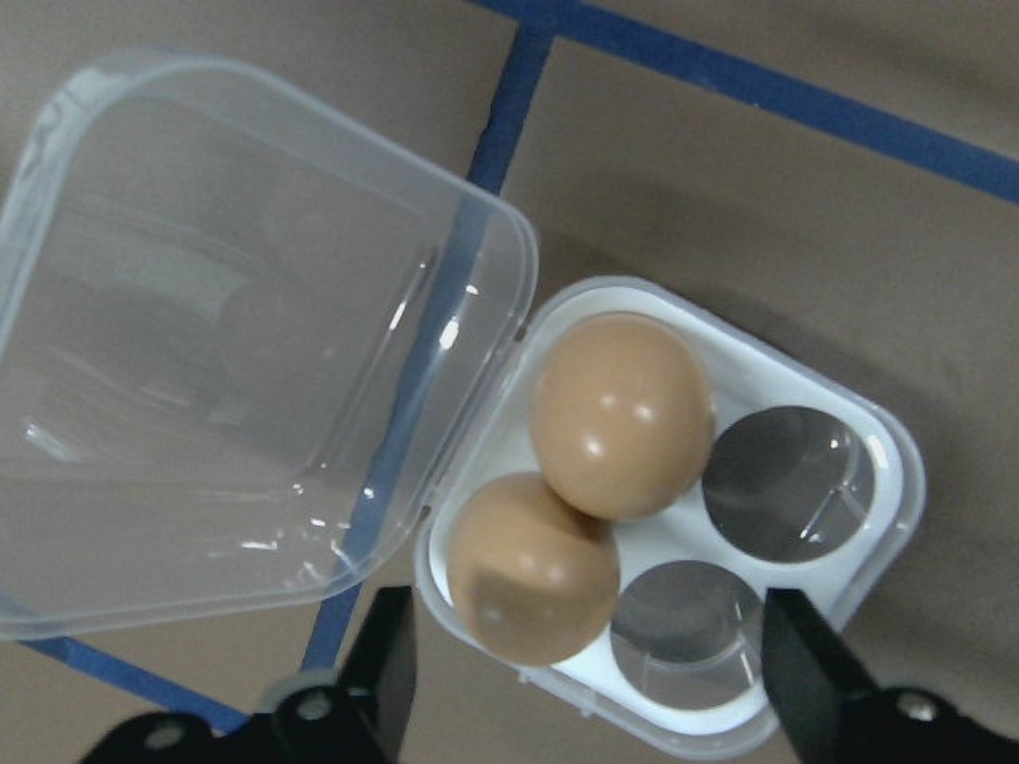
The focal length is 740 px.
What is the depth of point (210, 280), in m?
0.210
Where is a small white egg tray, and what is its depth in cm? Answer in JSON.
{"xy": [752, 374], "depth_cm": 17.6}
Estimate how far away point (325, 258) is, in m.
0.213
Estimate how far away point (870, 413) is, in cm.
17.5
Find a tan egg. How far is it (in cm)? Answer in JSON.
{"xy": [532, 565], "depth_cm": 16.4}
